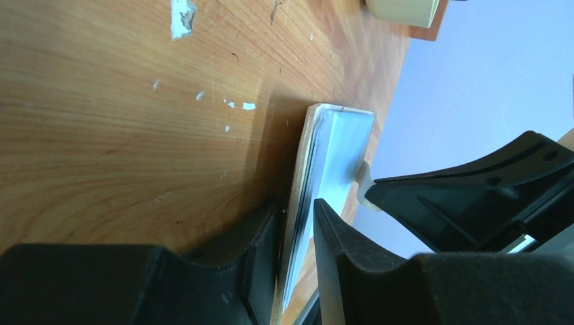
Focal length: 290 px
Input: I need to know: is point (x=545, y=114) over 90 cm from the camera?
Output: No
Input: If I'm looking through this camera, how far away is point (x=415, y=261), in cm? Leave out the unit.
Output: 3.4
Input: Which is the more distant of point (x=388, y=17) and point (x=392, y=272)?
Output: point (x=388, y=17)
Input: Camera-to-point (x=287, y=43) range, in cm? Leave out the unit.
Output: 11.4
Input: nearer the camera? point (x=552, y=40) or point (x=367, y=181)
Output: point (x=367, y=181)
